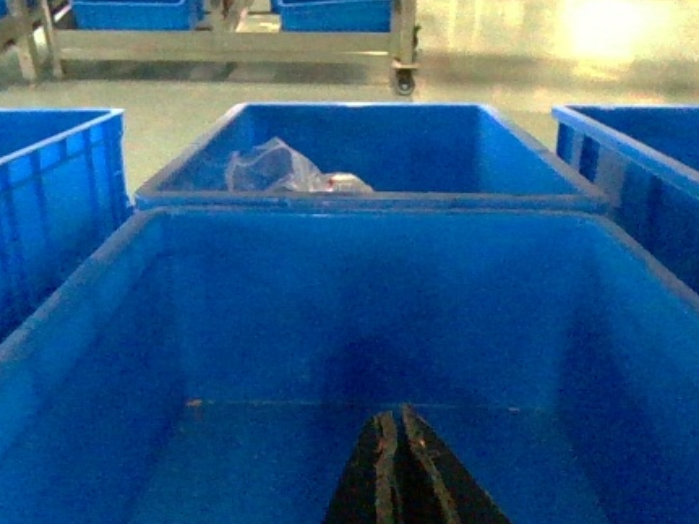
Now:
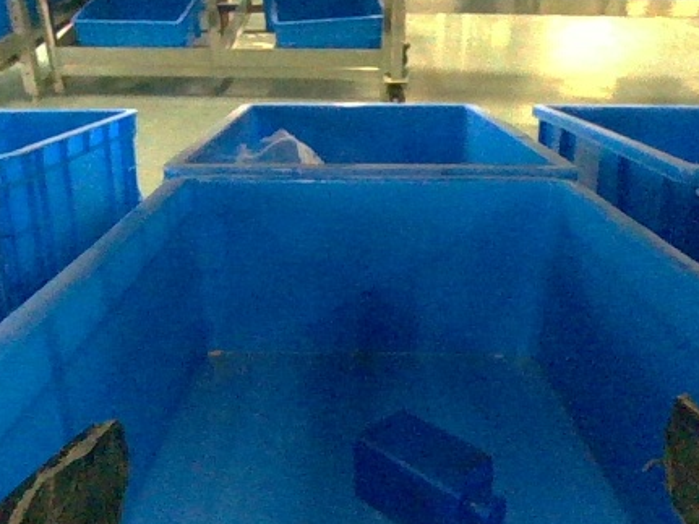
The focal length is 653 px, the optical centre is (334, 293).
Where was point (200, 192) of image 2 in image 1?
[172, 227]
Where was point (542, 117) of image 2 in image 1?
[562, 120]
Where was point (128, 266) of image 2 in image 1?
[74, 341]
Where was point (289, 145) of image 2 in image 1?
[284, 153]
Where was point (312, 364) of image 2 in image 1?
[302, 417]
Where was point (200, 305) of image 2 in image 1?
[176, 352]
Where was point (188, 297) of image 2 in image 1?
[161, 348]
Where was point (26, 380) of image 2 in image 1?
out of view
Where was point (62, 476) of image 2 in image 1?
on the gripper
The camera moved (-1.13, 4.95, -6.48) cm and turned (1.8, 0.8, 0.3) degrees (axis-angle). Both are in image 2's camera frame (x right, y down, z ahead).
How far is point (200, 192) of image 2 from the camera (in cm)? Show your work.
In image 1: (172, 227)
Lens distortion: small
Without the rotation = (172, 227) rotated by (-1.8, -0.8, -0.3) degrees = (162, 248)
Disparity in y = 248 - 192 = 56 px
Pixels from centre = 248 - 293 = -45 px
Depth = (focal length * move down - pixels from centre * move ahead) / disparity = (653 * 4.95 - (-45) * (-6.48)) / 56 = (3232.35 - 291.6) / 56 = 2940.75 / 56 = 52.5 cm
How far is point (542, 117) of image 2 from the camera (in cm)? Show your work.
In image 1: (562, 120)
Lens distortion: small
Without the rotation = (562, 120) rotated by (-1.8, -0.8, -0.3) degrees = (549, 141)
Disparity in y = 141 - 117 = 24 px
Pixels from centre = 141 - 293 = -152 px
Depth = (focal length * move down - pixels from centre * move ahead) / disparity = (653 * 4.95 - (-152) * (-6.48)) / 24 = (3232.35 - 984.96) / 24 = 2247.39 / 24 = 93.6 cm
